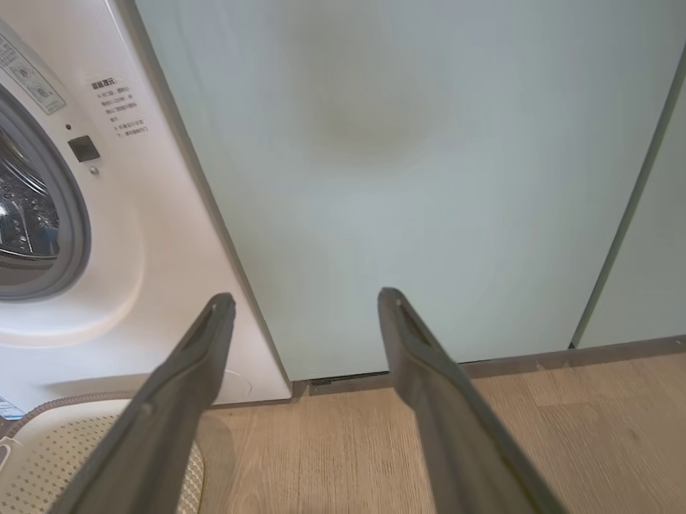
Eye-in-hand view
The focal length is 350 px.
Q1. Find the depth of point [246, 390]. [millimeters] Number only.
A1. 561

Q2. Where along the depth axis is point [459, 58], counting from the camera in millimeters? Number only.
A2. 279

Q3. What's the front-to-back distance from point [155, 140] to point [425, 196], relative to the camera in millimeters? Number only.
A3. 61

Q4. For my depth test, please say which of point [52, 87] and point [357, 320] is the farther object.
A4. point [357, 320]

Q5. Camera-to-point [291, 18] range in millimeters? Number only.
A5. 250

